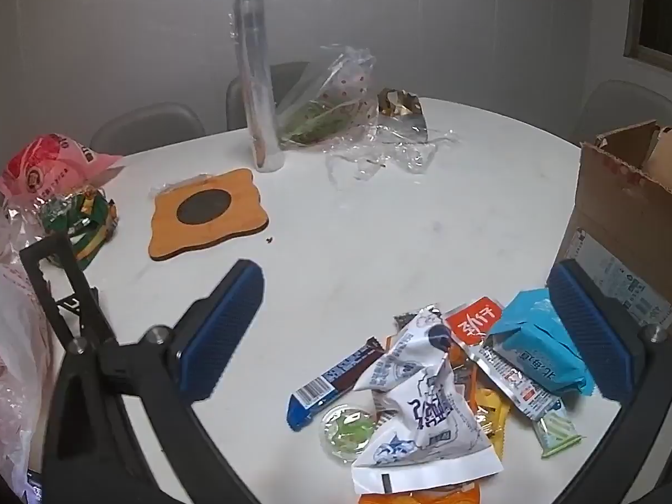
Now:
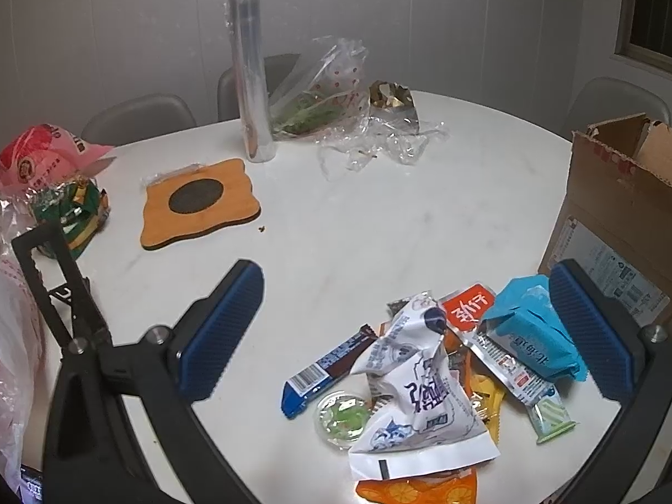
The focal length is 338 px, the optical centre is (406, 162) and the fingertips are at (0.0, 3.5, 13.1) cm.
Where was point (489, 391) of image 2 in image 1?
[494, 405]
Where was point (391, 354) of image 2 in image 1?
[395, 371]
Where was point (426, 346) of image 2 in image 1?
[430, 364]
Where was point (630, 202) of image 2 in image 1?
[640, 213]
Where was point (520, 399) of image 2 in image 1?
[525, 413]
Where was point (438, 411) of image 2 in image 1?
[441, 428]
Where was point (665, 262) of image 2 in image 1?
out of view
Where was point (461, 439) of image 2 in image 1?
[465, 453]
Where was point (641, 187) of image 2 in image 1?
[650, 196]
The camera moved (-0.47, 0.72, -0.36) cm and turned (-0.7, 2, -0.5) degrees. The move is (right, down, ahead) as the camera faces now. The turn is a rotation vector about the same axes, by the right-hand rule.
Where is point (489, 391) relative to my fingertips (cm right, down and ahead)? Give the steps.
Match in image 1: (494, 405)
Lens distortion: too large to triangulate
Depth by eye ≈ 21.4 cm
Right of the camera ≈ 6.4 cm
Down from the camera ≈ 17.8 cm
From the fingertips = (right, down, depth) - fingertips = (6.4, 17.8, 21.4) - (0.0, 3.5, 13.1) = (6.4, 14.3, 8.3) cm
If I closed now, would that point be between the fingertips? no
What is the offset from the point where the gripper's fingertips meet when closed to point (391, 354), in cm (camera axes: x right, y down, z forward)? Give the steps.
Match in image 1: (395, 371)
Lens distortion: too large to triangulate
Depth by eye ≈ 17.6 cm
Right of the camera ≈ -0.9 cm
Down from the camera ≈ 11.2 cm
From the fingertips = (right, down, depth) - fingertips = (-0.9, 11.2, 17.6) - (0.0, 3.5, 13.1) = (-0.9, 7.7, 4.5) cm
If I closed now, would that point be between the fingertips? no
